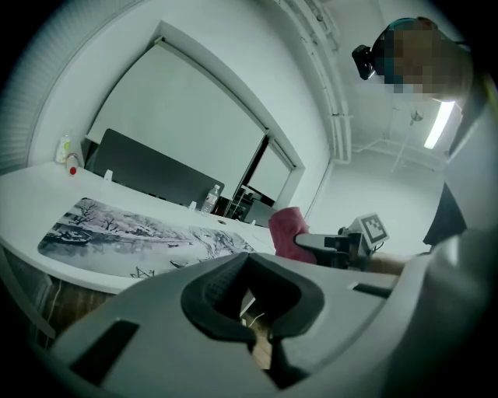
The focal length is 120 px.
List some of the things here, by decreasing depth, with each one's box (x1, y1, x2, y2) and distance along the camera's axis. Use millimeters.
1. white roller blind: [248, 145, 292, 201], 1545 mm
2. dark grey desk divider: [243, 200, 277, 228], 1202 mm
3. clear plastic water bottle: [202, 185, 219, 215], 742 mm

